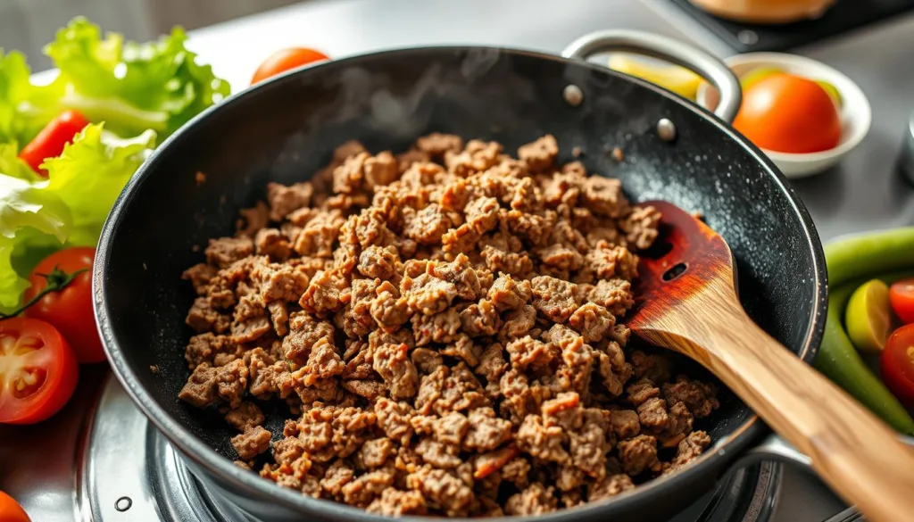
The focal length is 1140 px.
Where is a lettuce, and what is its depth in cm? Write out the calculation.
Location: (94, 178)
Endpoints: (69, 241), (146, 131)
Apparent size = sqrt((146 - 69)**2 + (241 - 131)**2) = 134 px
Real size ~ 6.2 cm
Distance = focal length * real size / apparent size = 1140 * 6.2 / 134 = 52.7 cm
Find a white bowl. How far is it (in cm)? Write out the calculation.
Location: (810, 70)
Endpoints: (724, 60), (859, 142)
Apparent size = sqrt((859 - 724)**2 + (142 - 60)**2) = 158 px
Real size ~ 8.7 cm
Distance = focal length * real size / apparent size = 1140 * 8.7 / 158 = 62.8 cm
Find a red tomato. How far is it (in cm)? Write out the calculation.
Location: (69, 302)
Endpoints: (54, 252), (86, 362)
Apparent size = sqrt((86 - 54)**2 + (362 - 252)**2) = 115 px
Real size ~ 5.1 cm
Distance = focal length * real size / apparent size = 1140 * 5.1 / 115 = 50.6 cm
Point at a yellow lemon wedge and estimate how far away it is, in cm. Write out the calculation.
Location: (658, 74)
Endpoints: (610, 59), (697, 87)
Apparent size = sqrt((697 - 610)**2 + (87 - 59)**2) = 91 px
Real size ~ 5.2 cm
Distance = focal length * real size / apparent size = 1140 * 5.2 / 91 = 65.1 cm
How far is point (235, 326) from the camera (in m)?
0.49
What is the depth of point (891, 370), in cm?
50.0
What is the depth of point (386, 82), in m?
0.55
